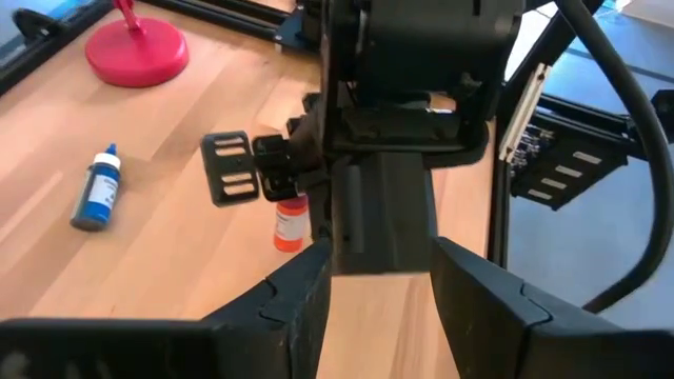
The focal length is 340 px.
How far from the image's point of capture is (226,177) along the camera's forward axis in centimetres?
24.8

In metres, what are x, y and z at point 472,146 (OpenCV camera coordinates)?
(0.067, -0.023, 0.170)

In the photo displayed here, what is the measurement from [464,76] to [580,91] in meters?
2.384

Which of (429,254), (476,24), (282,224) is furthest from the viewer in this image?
(282,224)

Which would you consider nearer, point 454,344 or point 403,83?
point 454,344

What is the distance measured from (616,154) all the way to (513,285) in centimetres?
68.2

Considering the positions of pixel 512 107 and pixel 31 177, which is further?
pixel 512 107

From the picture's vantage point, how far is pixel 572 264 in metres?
1.425

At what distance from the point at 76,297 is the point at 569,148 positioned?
759mm

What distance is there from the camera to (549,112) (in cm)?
59.8

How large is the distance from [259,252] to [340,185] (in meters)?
0.272

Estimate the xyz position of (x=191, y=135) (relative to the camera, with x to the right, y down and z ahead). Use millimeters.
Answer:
(-215, -83, 493)

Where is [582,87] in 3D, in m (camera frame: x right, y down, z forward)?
(1.462, -0.630, 2.024)

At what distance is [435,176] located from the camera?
1.688 feet

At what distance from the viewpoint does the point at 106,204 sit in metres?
0.395

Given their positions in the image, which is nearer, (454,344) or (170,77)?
(454,344)

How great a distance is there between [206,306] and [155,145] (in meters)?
0.243

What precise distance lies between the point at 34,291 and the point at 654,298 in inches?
75.37

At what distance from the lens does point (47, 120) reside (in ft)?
1.545

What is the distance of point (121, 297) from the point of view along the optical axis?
36.6 centimetres

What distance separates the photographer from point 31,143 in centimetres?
44.9

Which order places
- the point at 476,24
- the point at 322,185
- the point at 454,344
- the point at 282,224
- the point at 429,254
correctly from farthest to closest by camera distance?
the point at 282,224 → the point at 322,185 → the point at 429,254 → the point at 476,24 → the point at 454,344

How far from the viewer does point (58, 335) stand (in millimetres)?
36
